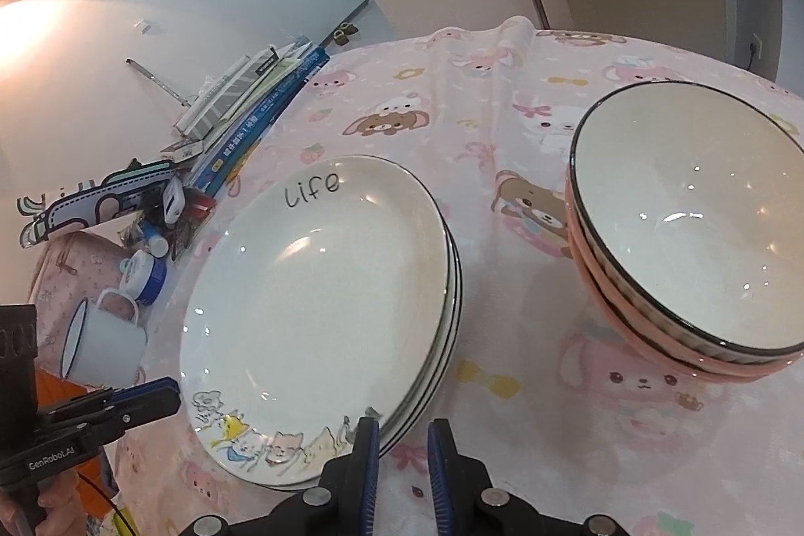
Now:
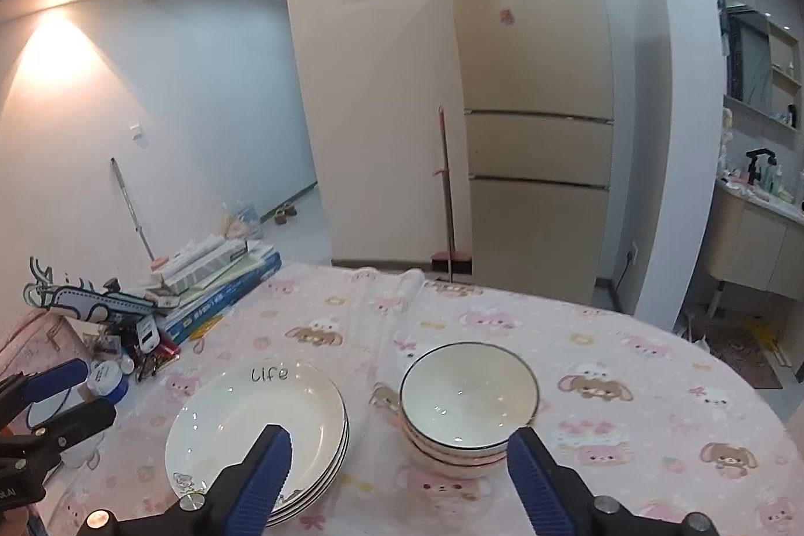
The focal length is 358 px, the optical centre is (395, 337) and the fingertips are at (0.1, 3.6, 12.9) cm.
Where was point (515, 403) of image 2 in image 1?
[796, 220]
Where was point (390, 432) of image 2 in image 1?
[541, 264]
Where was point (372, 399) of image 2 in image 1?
[496, 201]
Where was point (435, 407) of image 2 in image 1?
[641, 216]
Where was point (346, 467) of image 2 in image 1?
[463, 347]
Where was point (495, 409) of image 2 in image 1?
[754, 235]
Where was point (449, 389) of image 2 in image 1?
[653, 181]
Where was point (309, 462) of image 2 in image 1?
[395, 348]
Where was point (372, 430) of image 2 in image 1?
[505, 264]
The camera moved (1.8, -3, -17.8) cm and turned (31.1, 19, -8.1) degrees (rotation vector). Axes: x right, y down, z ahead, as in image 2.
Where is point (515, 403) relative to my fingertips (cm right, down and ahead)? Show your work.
Same point in image 1: (796, 220)
Lens distortion: too large to triangulate
Depth ~ 29.0 cm
Right of the camera ~ 10.3 cm
Down from the camera ~ 5.7 cm
Offset = (right, down, depth) - fingertips = (10.3, 5.7, 29.0) - (0.1, 3.6, 12.9) = (10.2, 2.1, 16.1) cm
Would the fingertips close on that exact spot? no
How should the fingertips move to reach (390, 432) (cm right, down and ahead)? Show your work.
Same point in image 1: (541, 264)
Lens distortion: too large to triangulate
Depth ~ 36.1 cm
Right of the camera ~ -0.6 cm
Down from the camera ~ 9.9 cm
Offset = (right, down, depth) - fingertips = (-0.6, 9.9, 36.1) - (0.1, 3.6, 12.9) = (-0.7, 6.3, 23.2) cm
Would the fingertips close on that exact spot? no
